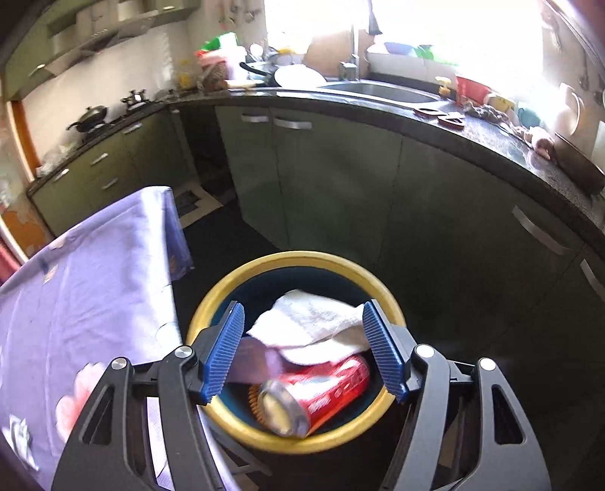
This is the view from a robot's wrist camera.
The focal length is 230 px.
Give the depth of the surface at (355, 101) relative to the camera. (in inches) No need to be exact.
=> 15in.
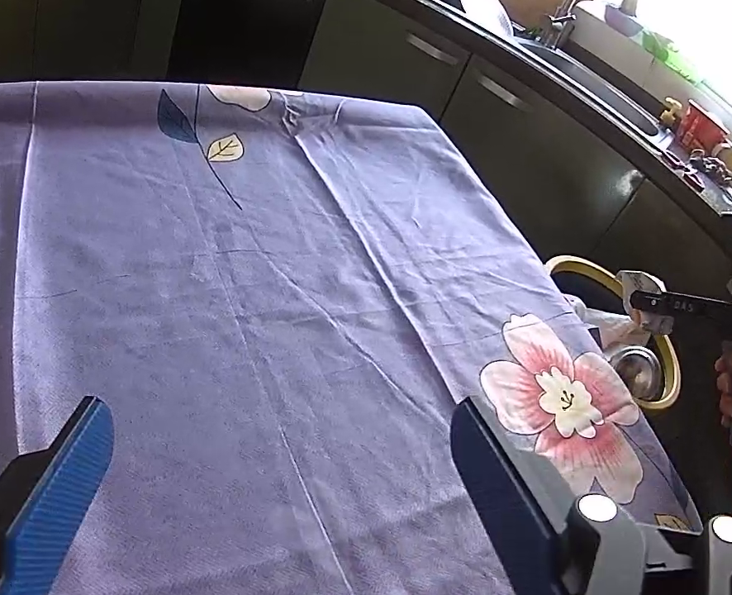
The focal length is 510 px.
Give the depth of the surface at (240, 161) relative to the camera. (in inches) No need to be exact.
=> 16in.
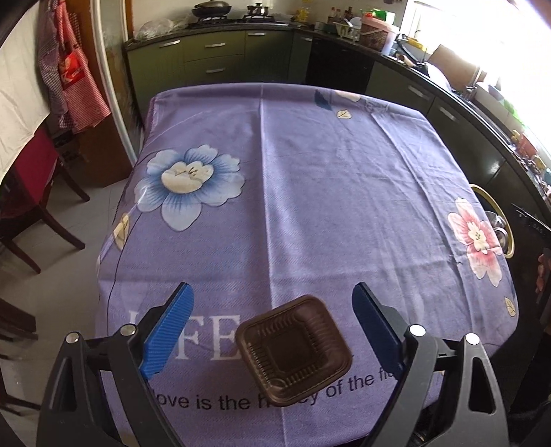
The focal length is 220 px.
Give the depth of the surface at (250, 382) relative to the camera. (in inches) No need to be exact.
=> 5in.
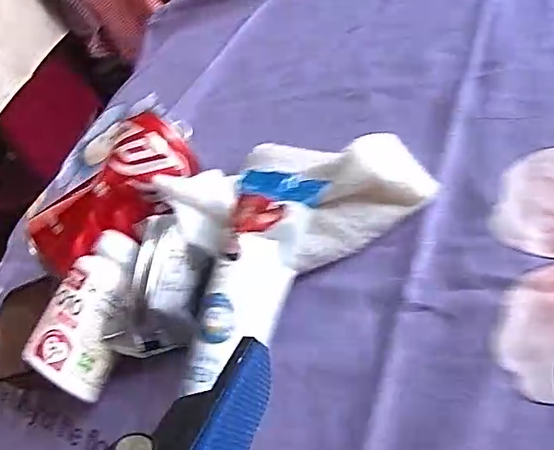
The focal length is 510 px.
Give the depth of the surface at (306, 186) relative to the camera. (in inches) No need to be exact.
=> 9in.
